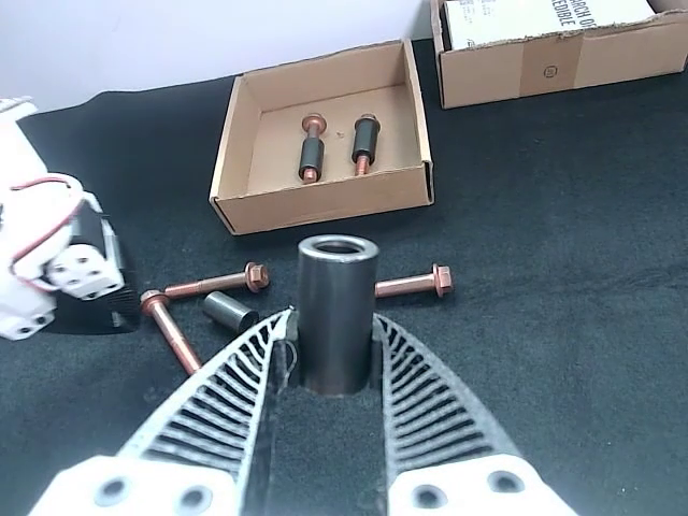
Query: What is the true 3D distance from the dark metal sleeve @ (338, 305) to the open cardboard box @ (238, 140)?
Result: Roughly 30.6 centimetres in a straight line.
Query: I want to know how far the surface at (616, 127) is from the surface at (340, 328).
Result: My estimate is 32.6 centimetres.
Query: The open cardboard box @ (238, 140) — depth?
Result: Depth: 39.5 centimetres.
